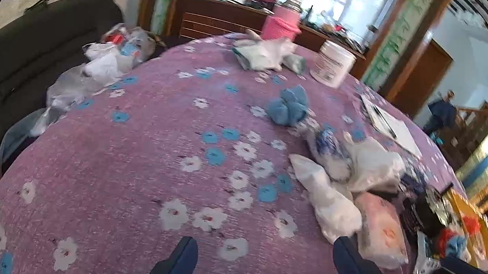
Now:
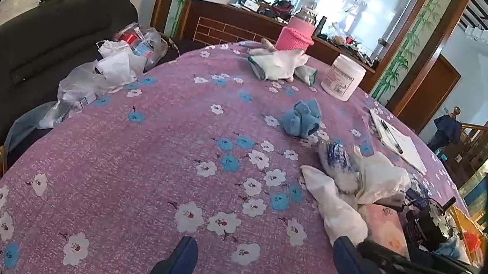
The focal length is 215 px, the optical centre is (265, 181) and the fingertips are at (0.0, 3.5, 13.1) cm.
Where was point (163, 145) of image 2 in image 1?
[147, 143]
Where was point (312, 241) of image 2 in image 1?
[303, 232]
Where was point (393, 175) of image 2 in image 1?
[386, 161]
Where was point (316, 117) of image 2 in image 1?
[303, 105]
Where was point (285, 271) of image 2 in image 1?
[274, 265]
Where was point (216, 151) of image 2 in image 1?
[201, 145]
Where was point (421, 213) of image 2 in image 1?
[418, 199]
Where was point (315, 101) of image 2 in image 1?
[301, 88]
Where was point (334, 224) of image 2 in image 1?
[325, 214]
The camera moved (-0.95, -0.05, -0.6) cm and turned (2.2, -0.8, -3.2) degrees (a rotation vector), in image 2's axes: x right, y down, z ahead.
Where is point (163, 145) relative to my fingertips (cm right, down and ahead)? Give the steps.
Match in image 1: (147, 143)
Lens distortion: too large to triangulate
Estimated depth ≈ 18.6 cm
Right of the camera ≈ -9.7 cm
Down from the camera ≈ -3.4 cm
Offset = (right, down, depth) − fingertips = (-9.7, -3.4, 18.6) − (0.0, 3.5, 13.1) = (-9.7, -6.9, 5.5) cm
Is that point where the fingertips would close? no
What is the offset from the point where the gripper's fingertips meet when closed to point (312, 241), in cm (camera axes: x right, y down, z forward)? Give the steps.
Match in image 1: (303, 232)
Lens distortion: small
With the camera's turn undone = (303, 232) rotated by (-2.2, 0.8, 3.2) degrees = (303, 243)
Parallax in x = 303 − 312 = -9 px, too small to triangulate
Estimated depth ≈ 18.3 cm
Right of the camera ≈ 4.2 cm
Down from the camera ≈ 5.3 cm
Offset = (right, down, depth) − fingertips = (4.2, 5.3, 18.3) − (0.0, 3.5, 13.1) = (4.2, 1.8, 5.2) cm
Is that point where the fingertips would close? no
